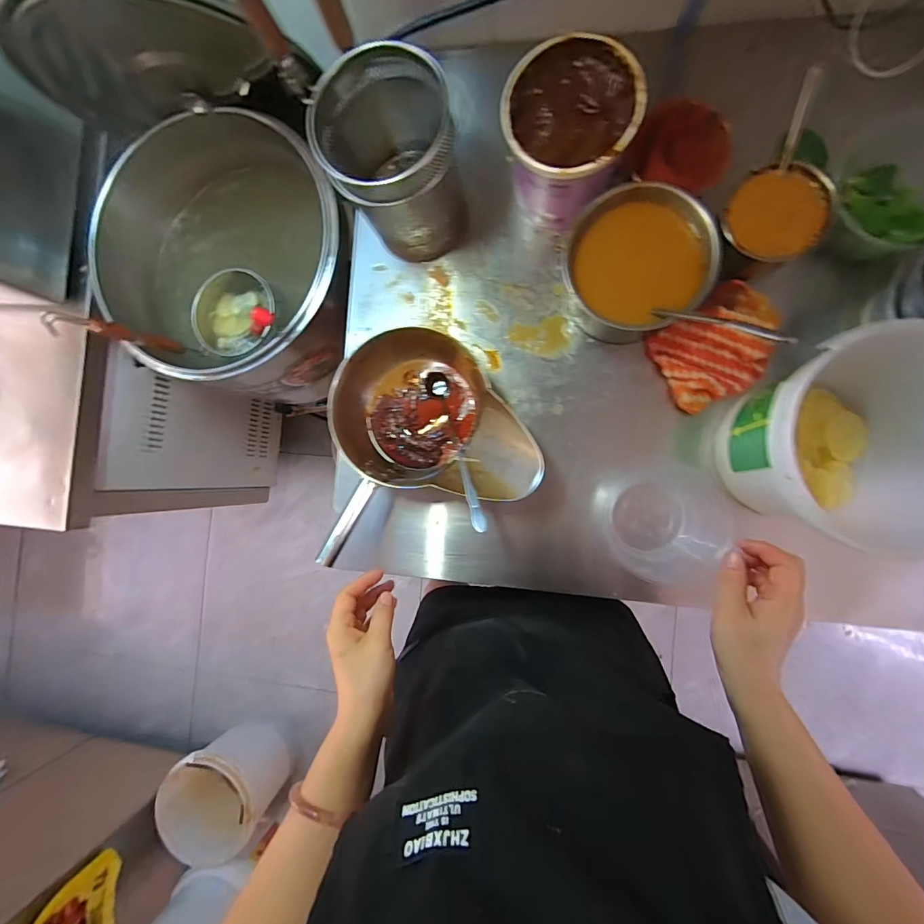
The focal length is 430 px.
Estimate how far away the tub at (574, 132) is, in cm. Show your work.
Opposite edges: (569, 33), (569, 229)
Physical size ≈ 25.6 cm
Apparent size = 229 − 33 = 196 px
Distance from the camera = focal length × physical size / apparent size = 430 × 25.6 / 196 = 56.2 cm
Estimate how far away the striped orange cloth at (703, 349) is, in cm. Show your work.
Opposite edges: (666, 387), (777, 311)
Physical size ≈ 17.9 cm
Apparent size = √((777 − 666)² + (387 − 311)²) = 135 px
Distance from the camera = focal length × physical size / apparent size = 430 × 17.9 / 135 = 57.0 cm
